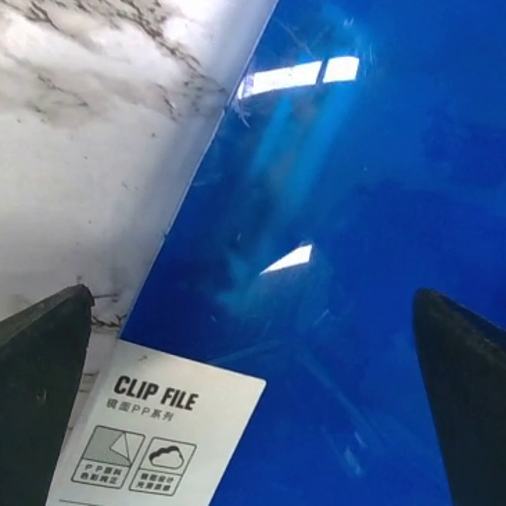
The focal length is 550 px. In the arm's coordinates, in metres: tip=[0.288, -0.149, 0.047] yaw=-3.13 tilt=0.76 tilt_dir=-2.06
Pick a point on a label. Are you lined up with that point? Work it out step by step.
Label: pixel (149, 451)
Going straight down, the gripper lands at: (212, 270)
Offset right in the image ≈ -0.027 m
Offset up in the image ≈ -0.051 m
Image right, in the arm's axes = (cos(yaw), sin(yaw)) = (cos(-3.13), sin(-3.13)) = (-1.000, -0.012)
Image up, in the arm's axes = (-sin(yaw), cos(yaw)) = (0.012, -1.000)
Move = offset right × image right + offset up × image up = -0.027 × (-1.000, -0.012) + (-0.051) × (0.012, -1.000) = (0.026, 0.051) m
Target = tip + move = (0.288, -0.149) + (0.026, 0.051) = (0.314, -0.098) m
Length of the move = √(0.026² + 0.051²) = 0.057 m
Lined up (within 0.02 m)? 0.057 ≥ 0.02, so no
